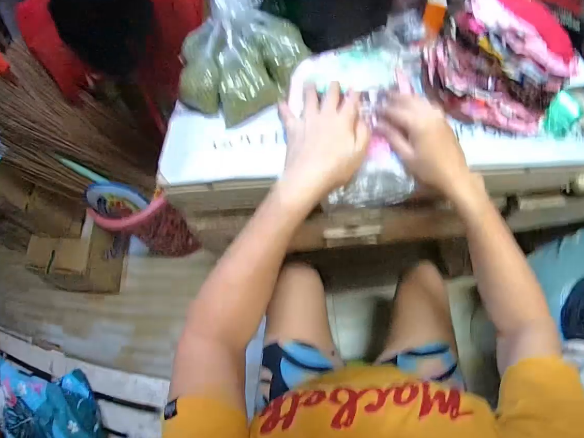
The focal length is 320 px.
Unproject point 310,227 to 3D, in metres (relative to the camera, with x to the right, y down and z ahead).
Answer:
(0.026, 0.012, 0.468)

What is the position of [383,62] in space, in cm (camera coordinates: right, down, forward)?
(12.0, -21.8, 38.9)

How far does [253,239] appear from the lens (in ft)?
1.037

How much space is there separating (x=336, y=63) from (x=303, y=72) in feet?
0.172

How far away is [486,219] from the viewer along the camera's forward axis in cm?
29.2

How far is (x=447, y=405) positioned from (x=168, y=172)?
1.342 feet

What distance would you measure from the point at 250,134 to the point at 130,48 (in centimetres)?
61.8

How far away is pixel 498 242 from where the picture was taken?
0.942 ft

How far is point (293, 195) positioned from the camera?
1.025 feet

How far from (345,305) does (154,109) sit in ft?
2.678

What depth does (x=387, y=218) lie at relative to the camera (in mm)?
436

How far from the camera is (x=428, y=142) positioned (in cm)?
29.6

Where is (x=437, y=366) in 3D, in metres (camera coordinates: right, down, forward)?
(0.237, 0.266, 0.471)

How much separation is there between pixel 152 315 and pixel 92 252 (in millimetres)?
344

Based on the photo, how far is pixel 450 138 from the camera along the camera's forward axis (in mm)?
301

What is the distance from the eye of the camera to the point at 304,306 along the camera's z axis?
57.0 centimetres

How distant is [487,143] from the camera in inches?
13.87

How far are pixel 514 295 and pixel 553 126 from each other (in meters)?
0.274
